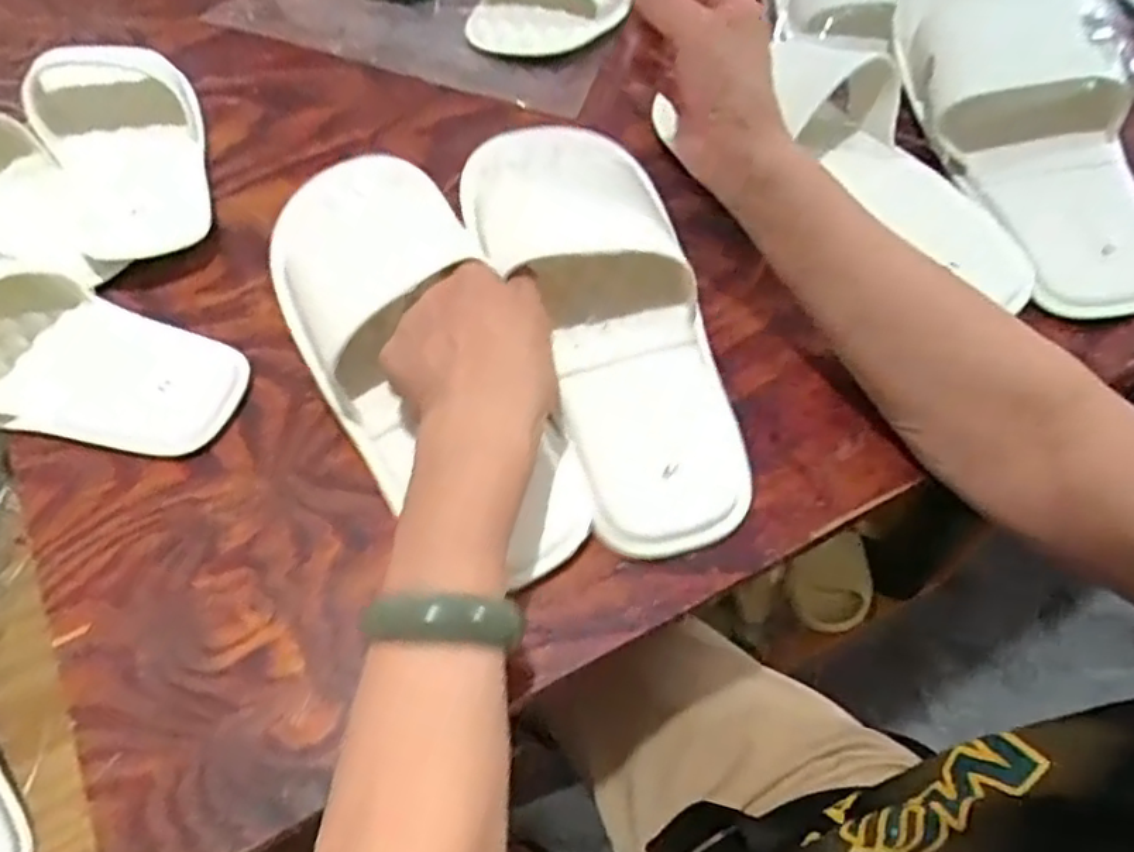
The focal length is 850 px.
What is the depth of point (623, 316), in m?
0.413
